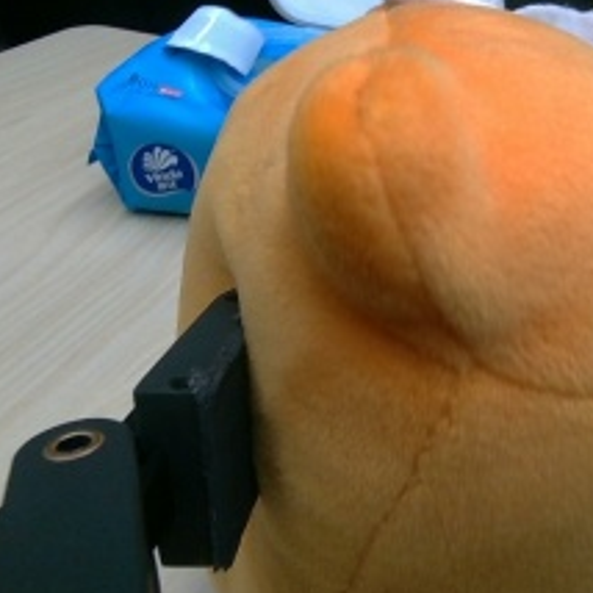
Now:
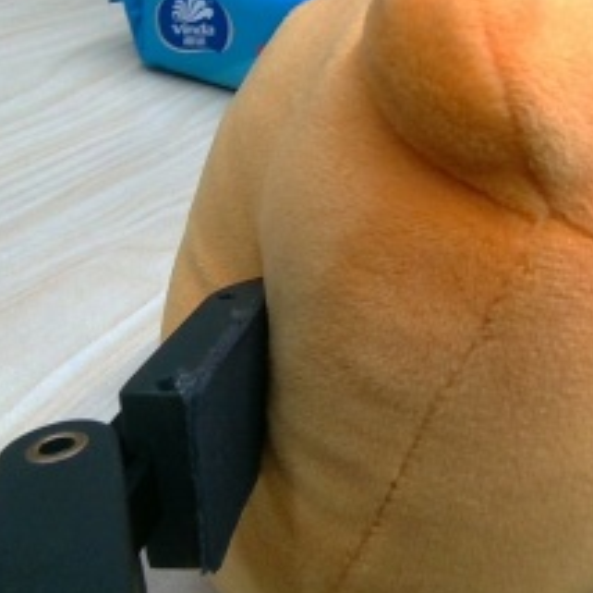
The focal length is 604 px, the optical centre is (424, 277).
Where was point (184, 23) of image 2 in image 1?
[155, 172]
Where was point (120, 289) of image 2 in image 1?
hidden
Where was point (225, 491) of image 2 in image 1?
on the gripper
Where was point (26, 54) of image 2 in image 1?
[26, 221]
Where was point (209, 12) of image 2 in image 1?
[174, 159]
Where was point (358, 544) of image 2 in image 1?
out of view
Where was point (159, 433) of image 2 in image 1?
on the gripper
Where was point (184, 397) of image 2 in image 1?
on the gripper
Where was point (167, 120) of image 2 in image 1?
[155, 262]
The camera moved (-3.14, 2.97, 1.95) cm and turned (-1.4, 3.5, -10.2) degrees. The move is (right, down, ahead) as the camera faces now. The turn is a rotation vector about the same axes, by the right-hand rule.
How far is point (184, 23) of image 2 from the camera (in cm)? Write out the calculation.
Same point in image 1: (155, 172)
Lens distortion: small
Without the rotation = (155, 172) rotated by (1.4, -3.5, 10.2) degrees = (133, 103)
Disparity in y = 103 - 23 = 80 px
Pixels from centre = 103 - 277 = -174 px
Depth = (focal length * move down - pixels from centre * move ahead) / disparity = (604 * 2.97 - (-174) * 1.95) / 80 = (1793.88 - (-339.3)) / 80 = 2133.18 / 80 = 26.7 cm
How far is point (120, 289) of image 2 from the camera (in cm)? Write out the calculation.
Same point in image 1: hidden, so can't triangulate
Depth ≈ 19.0 cm
